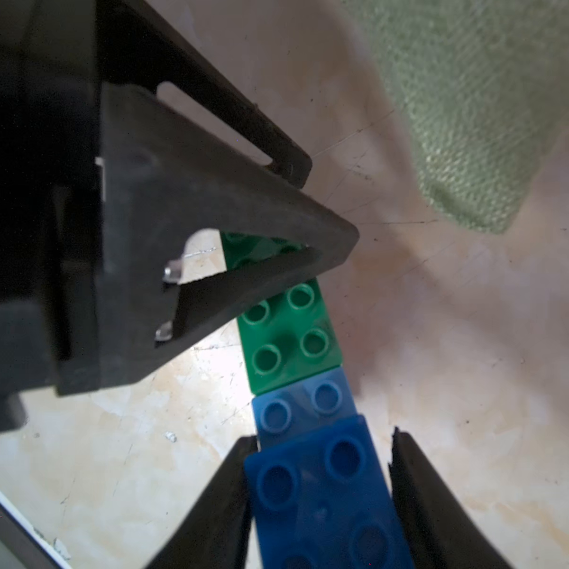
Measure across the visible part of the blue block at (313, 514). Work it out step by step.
True size ≈ 3.3 cm
Edge pixels: (257, 534), (387, 490)
Size in the image = √((387 − 257)² + (534 − 490)²) = 137 px
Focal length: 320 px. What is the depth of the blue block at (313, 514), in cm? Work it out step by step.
Distance from the camera = focal length × true size / size in the image = 320 × 3.3 / 137 = 7.7 cm
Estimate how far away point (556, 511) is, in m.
0.180
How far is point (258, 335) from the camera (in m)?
0.110
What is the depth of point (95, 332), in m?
0.067
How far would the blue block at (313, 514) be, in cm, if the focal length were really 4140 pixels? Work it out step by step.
Distance from the camera = focal length × true size / size in the image = 4140 × 3.3 / 137 = 99.7 cm
